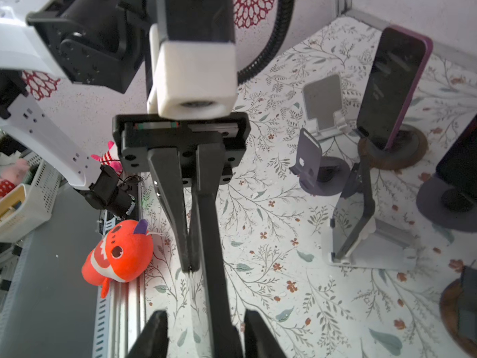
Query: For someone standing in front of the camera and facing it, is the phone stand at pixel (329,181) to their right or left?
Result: Left
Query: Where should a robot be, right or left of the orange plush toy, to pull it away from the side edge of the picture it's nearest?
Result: Right
